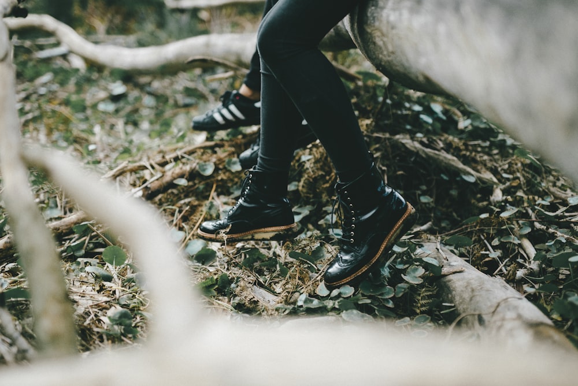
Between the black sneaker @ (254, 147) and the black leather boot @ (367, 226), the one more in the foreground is the black leather boot.
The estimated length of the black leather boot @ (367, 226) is 27.2 cm.
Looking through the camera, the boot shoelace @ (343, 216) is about 128.2 cm away.
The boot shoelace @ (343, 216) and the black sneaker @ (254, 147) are 46.5 cm apart.
